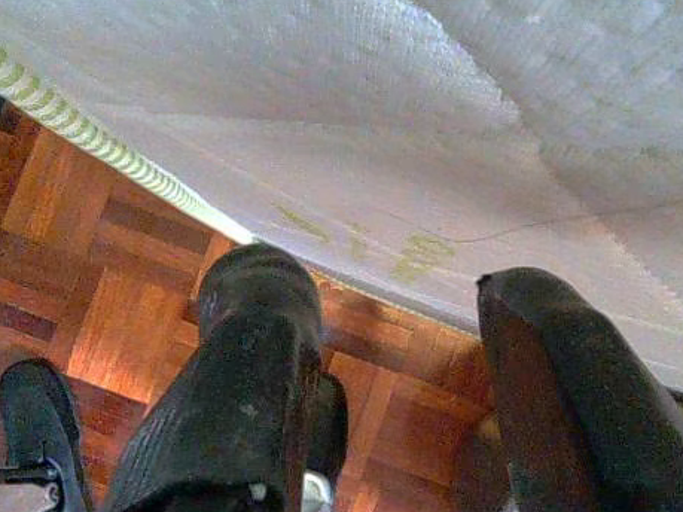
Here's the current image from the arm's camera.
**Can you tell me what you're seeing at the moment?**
I see my dark gripper fingers in front of a large pale fabric surface, like a mattress, with yellowish marks on it, above a reddish-brown parquet floor.

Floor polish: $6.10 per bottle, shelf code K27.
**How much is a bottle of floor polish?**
A bottle of floor polish is $6.10.

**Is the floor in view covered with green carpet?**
No, the floor is reddish-brown wooden parquet.

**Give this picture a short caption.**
Gripper beside pale fabric over parquet

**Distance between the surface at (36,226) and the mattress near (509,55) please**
0.743 metres

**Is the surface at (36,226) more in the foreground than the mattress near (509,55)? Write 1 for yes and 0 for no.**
0

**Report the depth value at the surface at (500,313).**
0.094 metres

